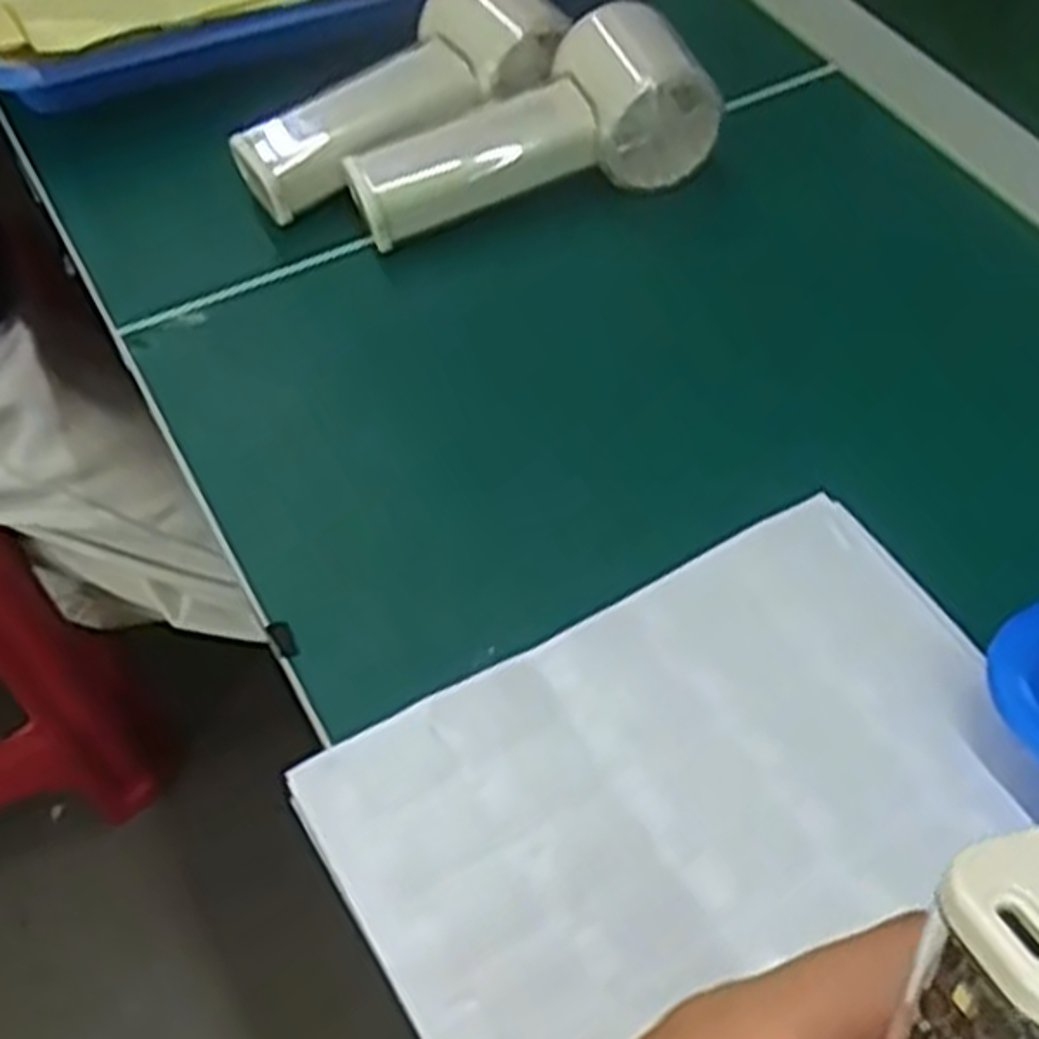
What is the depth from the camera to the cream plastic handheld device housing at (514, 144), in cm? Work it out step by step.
Opposite edges: (380, 252), (699, 62)
True size across the line of sight ≈ 15.1 cm
Size in the image = √((699 − 380)² + (252 − 62)²) = 371 px
Focal length ≈ 1260 px
Distance from the camera = focal length × true size / size in the image = 1260 × 15.1 / 371 = 51.3 cm
